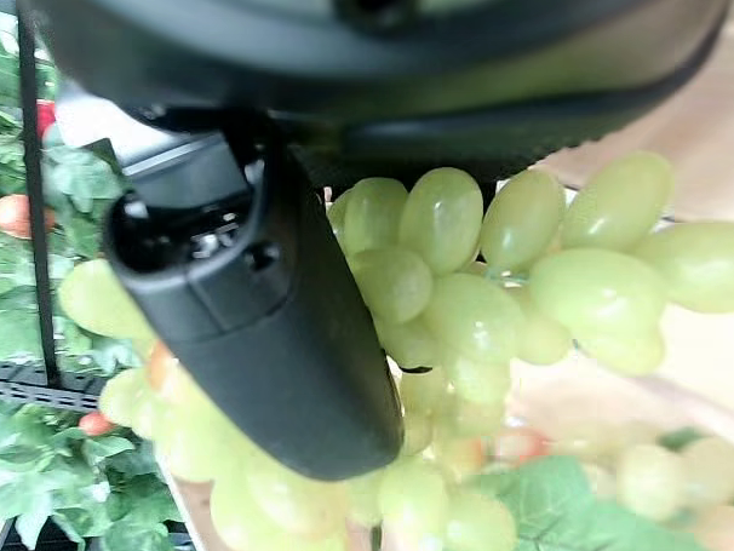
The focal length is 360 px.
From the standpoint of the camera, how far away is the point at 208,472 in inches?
3.54

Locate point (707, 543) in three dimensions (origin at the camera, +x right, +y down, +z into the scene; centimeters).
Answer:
(13.7, 10.7, 13.8)

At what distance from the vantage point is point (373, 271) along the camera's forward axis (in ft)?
0.267

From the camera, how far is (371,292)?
82 millimetres

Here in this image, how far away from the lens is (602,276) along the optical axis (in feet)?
0.282

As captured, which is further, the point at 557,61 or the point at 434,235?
the point at 434,235

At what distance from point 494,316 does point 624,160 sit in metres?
0.052

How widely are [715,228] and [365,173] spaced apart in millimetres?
84

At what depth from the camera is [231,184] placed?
2.03 inches

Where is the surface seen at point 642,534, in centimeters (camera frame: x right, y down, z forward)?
(11.7, 11.0, 14.8)

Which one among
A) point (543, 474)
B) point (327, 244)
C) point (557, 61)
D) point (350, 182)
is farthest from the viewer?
point (543, 474)

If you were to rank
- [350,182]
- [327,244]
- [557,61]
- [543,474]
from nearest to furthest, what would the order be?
[557,61]
[327,244]
[350,182]
[543,474]

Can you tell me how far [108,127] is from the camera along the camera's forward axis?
5.0cm

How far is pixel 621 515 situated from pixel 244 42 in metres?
0.214

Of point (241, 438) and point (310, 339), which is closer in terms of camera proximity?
point (310, 339)

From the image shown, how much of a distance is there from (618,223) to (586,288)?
0.75 inches

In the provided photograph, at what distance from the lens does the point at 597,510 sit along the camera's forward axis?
0.158 m

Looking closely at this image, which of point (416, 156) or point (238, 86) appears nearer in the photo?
point (238, 86)

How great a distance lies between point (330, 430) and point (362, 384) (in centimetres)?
1.1

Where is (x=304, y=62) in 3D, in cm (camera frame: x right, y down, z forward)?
(-0.7, -2.4, 4.3)

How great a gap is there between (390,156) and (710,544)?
19.8cm

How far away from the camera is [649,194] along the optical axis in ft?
0.292

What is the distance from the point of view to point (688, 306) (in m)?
0.092
